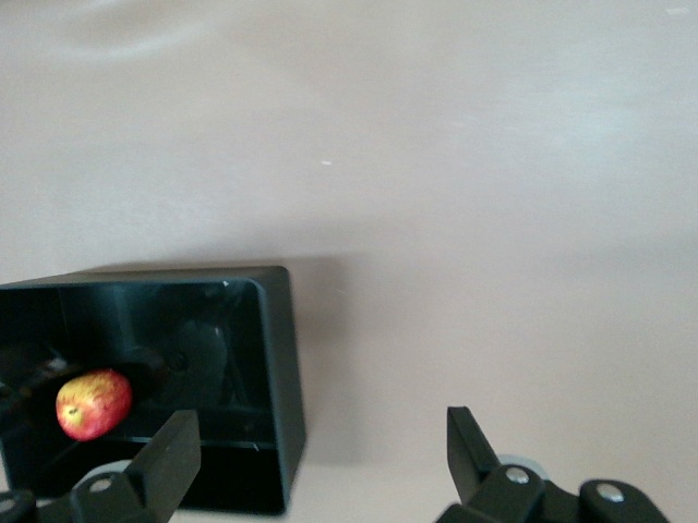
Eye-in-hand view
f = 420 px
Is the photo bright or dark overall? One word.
Bright
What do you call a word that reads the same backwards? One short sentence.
It is called a palindrome.
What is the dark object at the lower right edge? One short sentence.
It is part of the black gripper.
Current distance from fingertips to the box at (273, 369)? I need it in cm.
20.6
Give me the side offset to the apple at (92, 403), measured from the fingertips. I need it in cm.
left: 27.2
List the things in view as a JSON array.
["apple", "black bin", "pale tabletop", "gripper fingers"]
